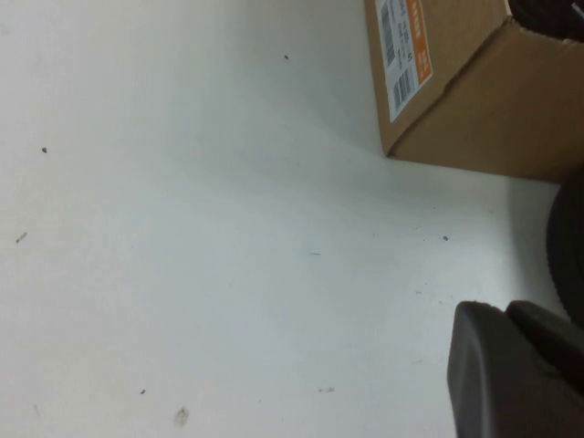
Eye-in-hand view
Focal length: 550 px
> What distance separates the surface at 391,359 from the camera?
Its depth is about 0.309 m.
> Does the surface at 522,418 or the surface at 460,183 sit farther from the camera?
The surface at 460,183 is further.
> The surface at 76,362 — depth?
Roughly 0.259 m.
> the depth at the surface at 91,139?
The camera is 0.307 m from the surface at 91,139.
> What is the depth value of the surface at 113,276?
0.281 m.
